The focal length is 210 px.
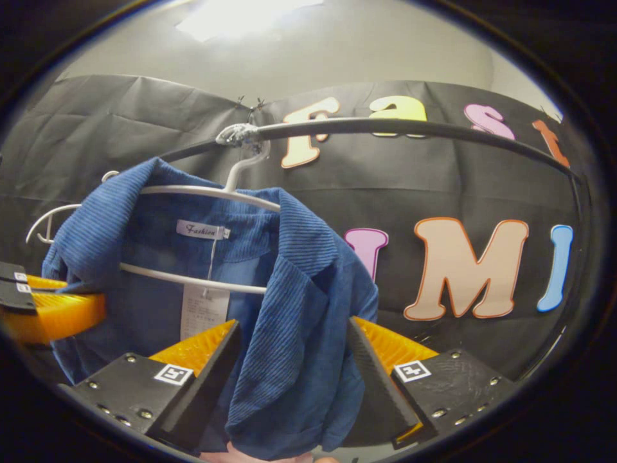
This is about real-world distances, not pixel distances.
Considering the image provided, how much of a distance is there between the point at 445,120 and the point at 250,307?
2.656 ft

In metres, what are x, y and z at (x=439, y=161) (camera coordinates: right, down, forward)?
(0.394, -0.237, 0.485)

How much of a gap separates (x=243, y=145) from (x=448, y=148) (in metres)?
0.608

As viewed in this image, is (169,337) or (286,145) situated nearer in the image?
(169,337)

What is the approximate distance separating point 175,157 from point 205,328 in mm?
254

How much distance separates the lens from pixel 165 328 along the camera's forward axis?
0.413 feet

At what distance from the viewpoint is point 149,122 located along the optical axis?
523 millimetres

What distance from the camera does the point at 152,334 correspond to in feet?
0.380

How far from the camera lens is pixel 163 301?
13.3cm

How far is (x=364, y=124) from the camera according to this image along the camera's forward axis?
161 millimetres

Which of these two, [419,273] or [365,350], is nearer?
[365,350]

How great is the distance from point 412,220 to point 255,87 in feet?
3.998

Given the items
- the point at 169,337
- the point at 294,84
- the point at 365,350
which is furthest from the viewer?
the point at 294,84

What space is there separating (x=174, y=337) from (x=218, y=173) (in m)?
0.782

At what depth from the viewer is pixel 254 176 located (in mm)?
820

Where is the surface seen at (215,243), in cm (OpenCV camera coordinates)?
(-8.4, 1.2, 17.3)

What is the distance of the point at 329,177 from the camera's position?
643 millimetres

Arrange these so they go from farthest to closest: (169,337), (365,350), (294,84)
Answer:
(294,84), (169,337), (365,350)

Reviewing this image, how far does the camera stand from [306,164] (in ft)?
2.298

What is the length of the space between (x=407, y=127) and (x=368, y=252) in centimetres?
42.6

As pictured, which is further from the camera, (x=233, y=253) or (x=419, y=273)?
(x=419, y=273)

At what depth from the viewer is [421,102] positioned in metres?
0.538

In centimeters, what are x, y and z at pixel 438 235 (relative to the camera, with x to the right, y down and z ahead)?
(32.2, 0.9, 43.3)
